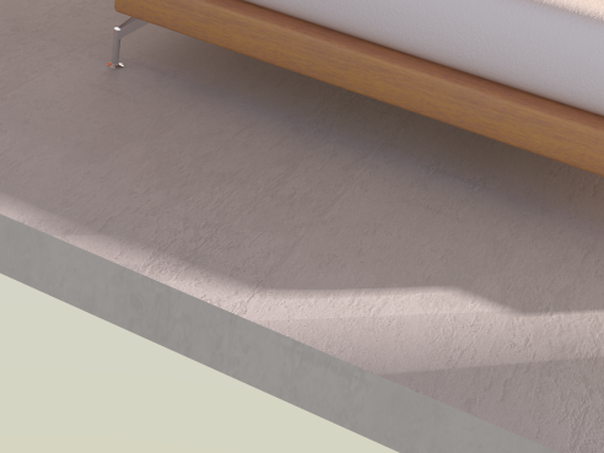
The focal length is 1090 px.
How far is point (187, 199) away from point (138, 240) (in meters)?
0.23

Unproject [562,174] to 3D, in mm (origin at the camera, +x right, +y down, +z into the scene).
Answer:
(754, -151, 3192)

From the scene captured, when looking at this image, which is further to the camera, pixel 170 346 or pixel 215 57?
pixel 215 57

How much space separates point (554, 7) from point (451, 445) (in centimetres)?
114

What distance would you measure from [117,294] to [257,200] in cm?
48

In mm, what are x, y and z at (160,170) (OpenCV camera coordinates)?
(-374, -149, 2855)

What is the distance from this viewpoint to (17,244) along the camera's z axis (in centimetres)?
260

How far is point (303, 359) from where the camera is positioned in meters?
2.38

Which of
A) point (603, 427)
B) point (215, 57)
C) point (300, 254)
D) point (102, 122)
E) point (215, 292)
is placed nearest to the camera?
point (603, 427)

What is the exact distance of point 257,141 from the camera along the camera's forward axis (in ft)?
10.1

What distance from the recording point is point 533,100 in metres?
2.85

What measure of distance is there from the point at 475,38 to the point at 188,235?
0.91 meters

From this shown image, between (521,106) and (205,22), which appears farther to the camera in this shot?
(205,22)

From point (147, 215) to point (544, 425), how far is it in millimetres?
1051

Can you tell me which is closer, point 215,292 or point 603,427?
point 603,427

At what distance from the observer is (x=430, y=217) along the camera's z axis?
9.43 ft

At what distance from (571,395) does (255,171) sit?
103 centimetres

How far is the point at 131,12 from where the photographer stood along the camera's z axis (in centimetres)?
319

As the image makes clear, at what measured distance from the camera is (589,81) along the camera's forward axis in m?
2.77

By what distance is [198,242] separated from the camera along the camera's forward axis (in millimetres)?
2609

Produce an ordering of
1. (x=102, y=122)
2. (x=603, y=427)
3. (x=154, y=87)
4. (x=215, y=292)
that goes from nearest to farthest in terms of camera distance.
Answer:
(x=603, y=427) → (x=215, y=292) → (x=102, y=122) → (x=154, y=87)

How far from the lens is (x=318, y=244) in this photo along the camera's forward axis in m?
2.69

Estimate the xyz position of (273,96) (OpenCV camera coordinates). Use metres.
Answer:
(-0.09, -0.40, 3.32)
